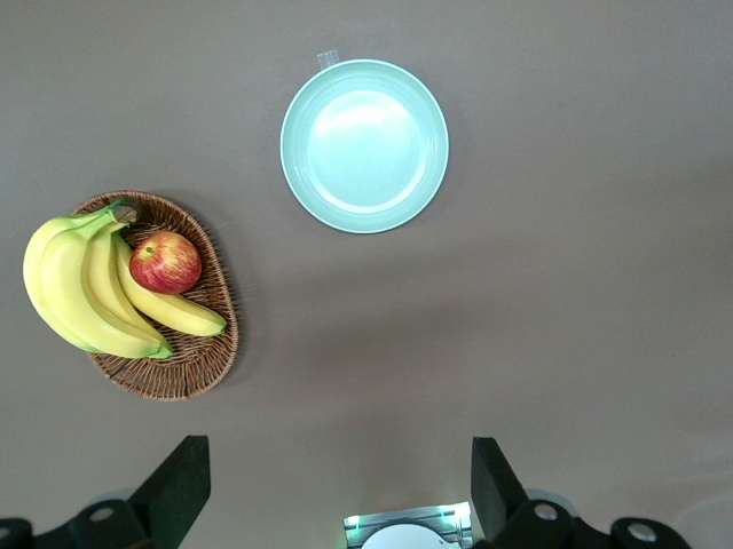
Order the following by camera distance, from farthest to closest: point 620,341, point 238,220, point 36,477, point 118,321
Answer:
point 36,477 > point 620,341 > point 238,220 > point 118,321

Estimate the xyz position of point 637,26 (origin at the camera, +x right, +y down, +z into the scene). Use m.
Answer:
(0.311, -0.294, 0.512)

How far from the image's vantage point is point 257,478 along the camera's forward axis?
0.66 metres

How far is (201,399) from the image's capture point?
0.62 metres

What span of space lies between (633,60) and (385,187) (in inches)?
12.95

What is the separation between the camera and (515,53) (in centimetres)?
51.8

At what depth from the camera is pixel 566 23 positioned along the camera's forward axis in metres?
0.51

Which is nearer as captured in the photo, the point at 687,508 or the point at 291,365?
the point at 291,365

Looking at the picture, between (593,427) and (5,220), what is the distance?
844 mm

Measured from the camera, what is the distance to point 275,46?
0.51 meters

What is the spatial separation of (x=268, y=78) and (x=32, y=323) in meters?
0.45

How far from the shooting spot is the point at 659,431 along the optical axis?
644mm

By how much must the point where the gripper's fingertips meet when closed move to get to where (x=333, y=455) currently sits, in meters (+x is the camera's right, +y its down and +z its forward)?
(-0.043, 0.197, 0.484)

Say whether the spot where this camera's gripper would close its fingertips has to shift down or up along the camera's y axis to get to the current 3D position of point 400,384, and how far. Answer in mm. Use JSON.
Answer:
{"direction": "down", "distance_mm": 85}

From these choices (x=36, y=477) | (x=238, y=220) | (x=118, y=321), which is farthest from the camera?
(x=36, y=477)

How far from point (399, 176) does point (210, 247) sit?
24.6 cm

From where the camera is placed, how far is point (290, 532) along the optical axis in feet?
2.24

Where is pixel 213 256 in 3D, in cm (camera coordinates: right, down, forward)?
(-19.1, -2.8, 54.1)

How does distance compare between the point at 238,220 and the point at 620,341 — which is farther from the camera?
the point at 620,341

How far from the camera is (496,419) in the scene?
0.64m

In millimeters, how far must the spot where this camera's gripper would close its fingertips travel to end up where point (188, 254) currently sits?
417

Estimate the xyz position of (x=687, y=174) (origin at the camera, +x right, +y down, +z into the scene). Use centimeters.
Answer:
(40.0, -13.2, 55.4)

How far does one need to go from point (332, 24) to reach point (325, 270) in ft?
0.96

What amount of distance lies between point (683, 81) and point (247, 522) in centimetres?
84.4

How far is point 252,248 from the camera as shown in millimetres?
571

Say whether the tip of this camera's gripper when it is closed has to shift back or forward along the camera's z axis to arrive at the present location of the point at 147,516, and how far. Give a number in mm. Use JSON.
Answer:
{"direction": "back", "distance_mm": 53}
